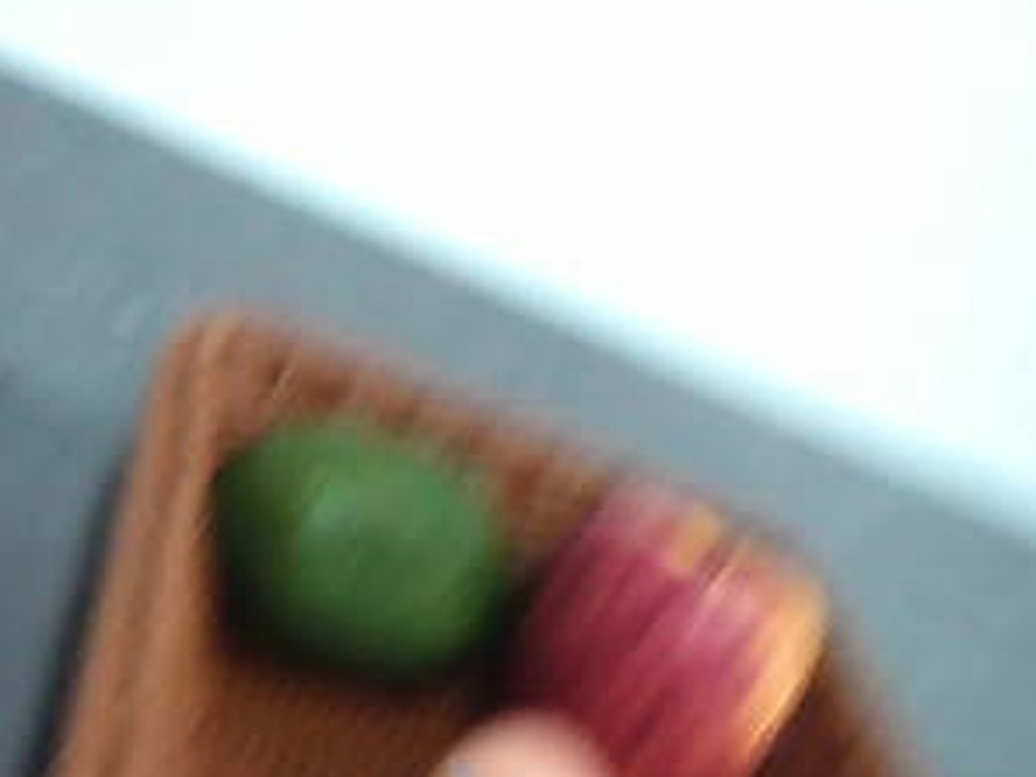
**Direction check: does moving the egg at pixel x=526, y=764 to the green fruit at pixel x=365, y=554 mean going left or right in the image?**
left

**Would a 10 cm gap between the fingers be wide enough for the green fruit at pixel x=365, y=554? Return a boolean.**
true

**I need the image direction: is the green fruit at pixel x=365, y=554 up or down from the egg in this shot?**
up

